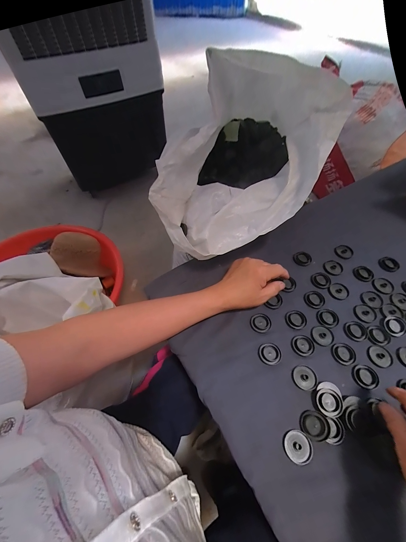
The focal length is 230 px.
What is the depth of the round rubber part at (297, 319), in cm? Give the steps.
Edge pixels: (285, 320), (306, 320)
Actual span ≈ 3.6 cm
Apparent span = 306 − 285 = 21 px
Depth = focal length × actual span ÷ apparent span = 230 × 3.6 ÷ 21 = 39.4 cm
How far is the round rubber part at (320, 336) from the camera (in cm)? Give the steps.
Edge pixels: (311, 336), (333, 336)
Actual span ≈ 3.5 cm
Apparent span = 333 − 311 = 22 px
Depth = focal length × actual span ÷ apparent span = 230 × 3.5 ÷ 22 = 36.6 cm
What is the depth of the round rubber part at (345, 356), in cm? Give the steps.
Edge pixels: (332, 354), (355, 354)
Actual span ≈ 3.6 cm
Apparent span = 355 − 332 = 23 px
Depth = focal length × actual span ÷ apparent span = 230 × 3.6 ÷ 23 = 36.0 cm
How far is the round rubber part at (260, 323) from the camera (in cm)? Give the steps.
Edge pixels: (250, 323), (271, 324)
Actual span ≈ 3.5 cm
Apparent span = √((271 − 250)² + (324 − 323)²) = 21 px
Depth = focal length × actual span ÷ apparent span = 230 × 3.5 ÷ 21 = 38.3 cm
